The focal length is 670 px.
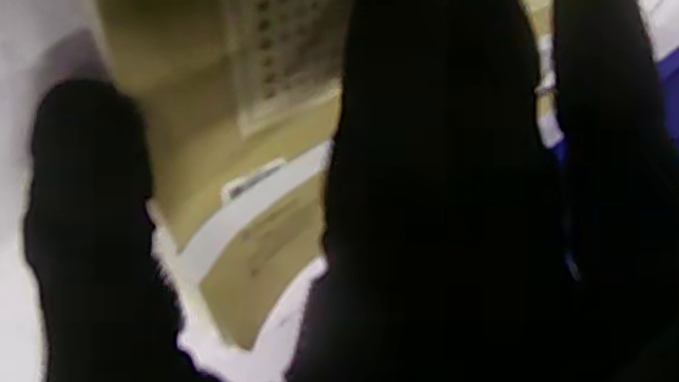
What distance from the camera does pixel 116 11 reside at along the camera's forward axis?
0.357ft

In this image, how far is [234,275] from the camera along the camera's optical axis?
176 mm

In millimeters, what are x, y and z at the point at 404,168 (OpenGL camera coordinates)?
(9, 3, -90)

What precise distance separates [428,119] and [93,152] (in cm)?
5.0

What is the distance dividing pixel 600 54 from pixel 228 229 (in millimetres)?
97

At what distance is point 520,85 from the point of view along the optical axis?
0.329 ft

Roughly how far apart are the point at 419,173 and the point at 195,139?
0.06m

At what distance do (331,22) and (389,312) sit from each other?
0.07 meters

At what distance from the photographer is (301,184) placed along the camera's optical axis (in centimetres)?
16.8

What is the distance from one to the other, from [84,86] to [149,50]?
13 millimetres

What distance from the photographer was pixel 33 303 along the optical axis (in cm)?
14.1

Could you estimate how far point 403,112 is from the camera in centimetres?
9.4

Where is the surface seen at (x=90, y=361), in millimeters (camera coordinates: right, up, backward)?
(-32, -22, -96)

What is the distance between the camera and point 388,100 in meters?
0.10

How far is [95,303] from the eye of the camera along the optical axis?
0.322ft

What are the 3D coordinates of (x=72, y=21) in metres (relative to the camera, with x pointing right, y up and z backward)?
(-0.041, 0.027, -0.106)

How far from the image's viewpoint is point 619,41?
9.9 cm

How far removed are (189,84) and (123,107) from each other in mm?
19
